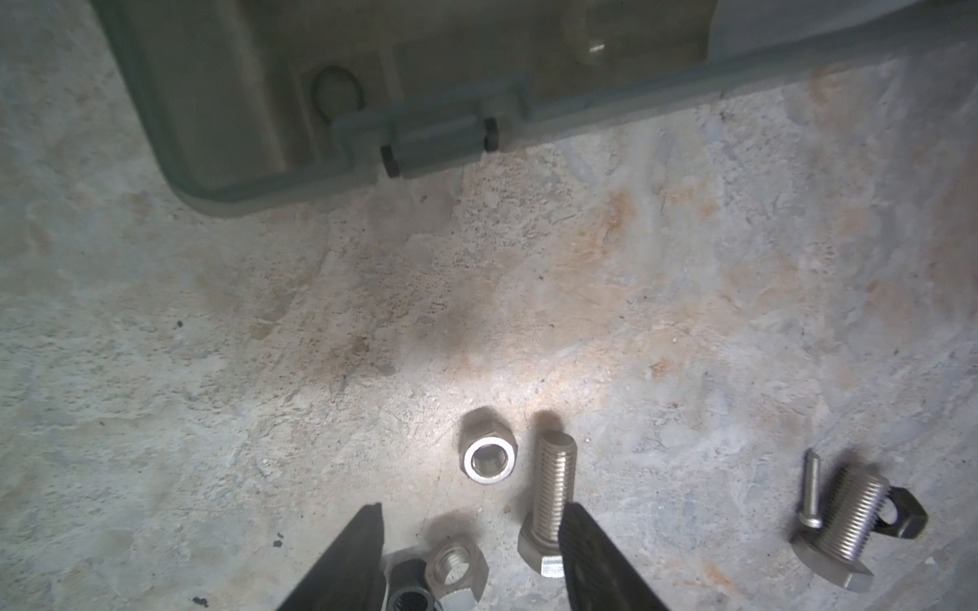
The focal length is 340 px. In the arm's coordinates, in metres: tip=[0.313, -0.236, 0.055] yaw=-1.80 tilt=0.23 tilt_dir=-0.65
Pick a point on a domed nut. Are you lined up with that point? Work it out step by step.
Domed nut: at (488, 456)
Where the gripper would land: (458, 424)
Gap right in the picture ~ 0.012 m
Gap up in the picture ~ -0.014 m
Picture right, in the arm's axes = (cos(yaw), sin(yaw)) = (cos(-1.80), sin(-1.80)) = (-0.227, -0.974)
Picture up, in the arm's axes = (-sin(yaw), cos(yaw)) = (0.974, -0.227)
Move = gap right * picture right + gap up * picture up = 0.012 * (-0.227, -0.974) + (-0.014) * (0.974, -0.227) = (-0.016, -0.009) m
Goal = tip + move = (0.313, -0.236) + (-0.016, -0.009) = (0.297, -0.245) m
Distance to move = sqrt((-0.016)**2 + (-0.009)**2) = 0.018 m
Lined up (within 0.02 m)? 0.018 < 0.02, so yes
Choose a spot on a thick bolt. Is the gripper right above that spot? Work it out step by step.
Thick bolt: at (553, 492)
Where the gripper would land: (458, 424)
Gap right in the picture ~ 0.038 m
Gap up in the picture ~ -0.026 m
Picture right, in the arm's axes = (cos(yaw), sin(yaw)) = (cos(-1.80), sin(-1.80)) = (-0.227, -0.974)
Picture up, in the arm's axes = (-sin(yaw), cos(yaw)) = (0.974, -0.227)
Move = gap right * picture right + gap up * picture up = 0.038 * (-0.227, -0.974) + (-0.026) * (0.974, -0.227) = (-0.034, -0.031) m
Goal = tip + move = (0.313, -0.236) + (-0.034, -0.031) = (0.279, -0.267) m
Distance to move = sqrt((-0.034)**2 + (-0.031)**2) = 0.046 m
Lined up (within 0.02 m)? 0.046 >= 0.02, so no
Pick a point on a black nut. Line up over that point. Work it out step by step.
Black nut: at (409, 579)
Where the gripper would land: (458, 424)
Gap right in the picture ~ -0.023 m
Gap up in the picture ~ -0.066 m
Picture right, in the arm's axes = (cos(yaw), sin(yaw)) = (cos(-1.80), sin(-1.80)) = (-0.227, -0.974)
Picture up, in the arm's axes = (-sin(yaw), cos(yaw)) = (0.974, -0.227)
Move = gap right * picture right + gap up * picture up = -0.023 * (-0.227, -0.974) + (-0.066) * (0.974, -0.227) = (-0.059, 0.037) m
Goal = tip + move = (0.313, -0.236) + (-0.059, 0.037) = (0.254, -0.199) m
Distance to move = sqrt((-0.059)**2 + 0.037**2) = 0.070 m
Lined up before moving (within 0.02 m)? 0.070 >= 0.02, so no
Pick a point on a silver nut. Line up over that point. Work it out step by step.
Silver nut: at (456, 566)
Where the gripper would land: (458, 424)
Gap right in the picture ~ -0.002 m
Gap up in the picture ~ -0.066 m
Picture right, in the arm's axes = (cos(yaw), sin(yaw)) = (cos(-1.80), sin(-1.80)) = (-0.227, -0.974)
Picture up, in the arm's axes = (-sin(yaw), cos(yaw)) = (0.974, -0.227)
Move = gap right * picture right + gap up * picture up = -0.002 * (-0.227, -0.974) + (-0.066) * (0.974, -0.227) = (-0.064, 0.017) m
Goal = tip + move = (0.313, -0.236) + (-0.064, 0.017) = (0.249, -0.219) m
Distance to move = sqrt((-0.064)**2 + 0.017**2) = 0.066 m
Lined up before moving (within 0.02 m)? 0.066 >= 0.02, so no
